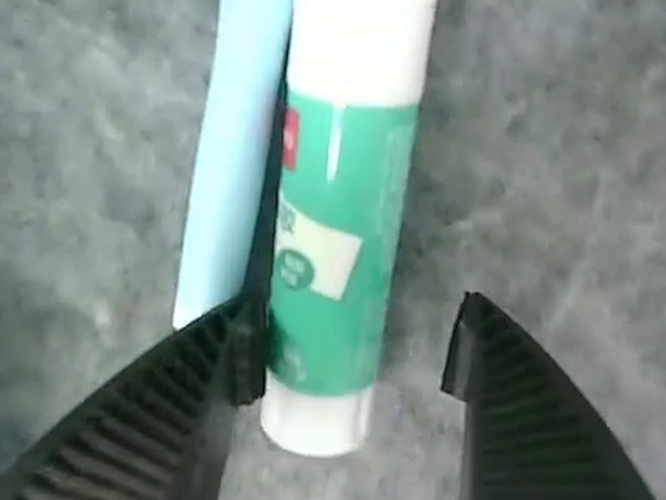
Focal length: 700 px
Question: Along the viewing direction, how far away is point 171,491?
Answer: about 0.088 metres

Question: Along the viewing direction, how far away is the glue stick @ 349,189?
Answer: about 0.107 metres

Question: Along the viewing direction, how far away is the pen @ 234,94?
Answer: about 0.110 metres

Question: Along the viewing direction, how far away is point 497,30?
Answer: about 0.112 metres

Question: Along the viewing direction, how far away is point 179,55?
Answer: about 0.113 metres

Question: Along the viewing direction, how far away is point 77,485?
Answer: about 0.086 metres

